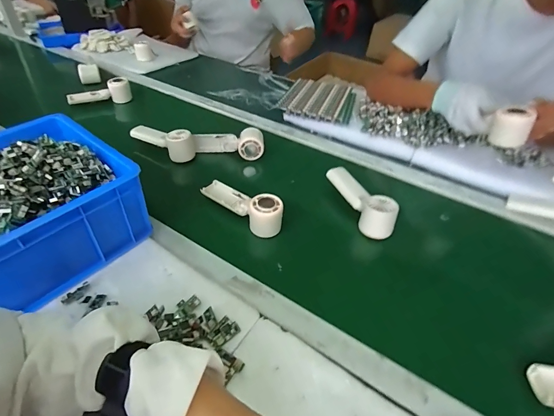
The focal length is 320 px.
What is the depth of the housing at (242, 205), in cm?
58.3
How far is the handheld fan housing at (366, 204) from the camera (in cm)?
60.1
